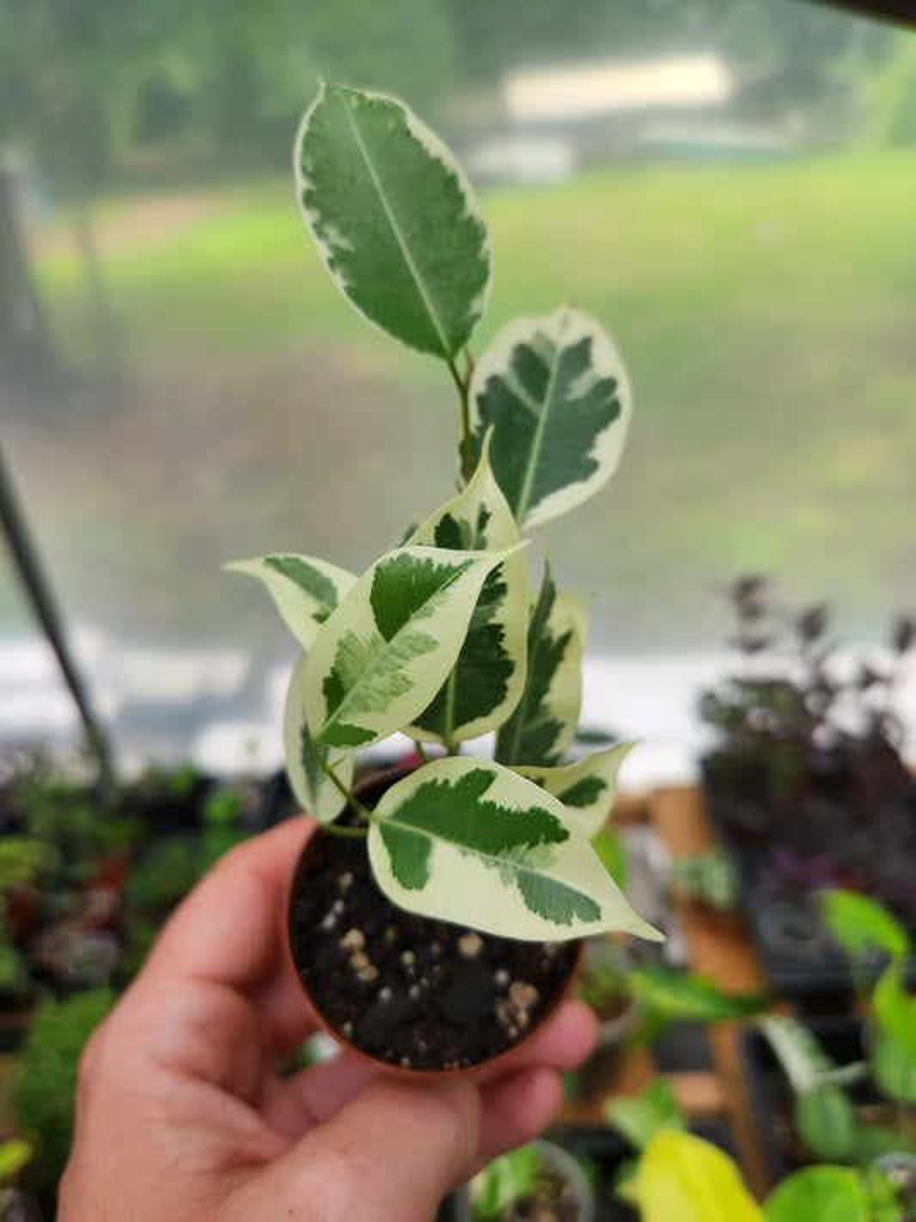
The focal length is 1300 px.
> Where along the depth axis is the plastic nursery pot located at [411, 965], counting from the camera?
approximately 23.6 cm
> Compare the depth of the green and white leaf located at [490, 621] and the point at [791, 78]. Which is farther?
the point at [791, 78]
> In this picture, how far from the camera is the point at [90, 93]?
approximately 31.8 cm
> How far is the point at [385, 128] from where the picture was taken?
approximately 20.2 cm
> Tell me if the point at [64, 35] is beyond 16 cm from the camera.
yes
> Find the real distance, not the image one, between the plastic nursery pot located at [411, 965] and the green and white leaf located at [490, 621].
approximately 7.4 cm
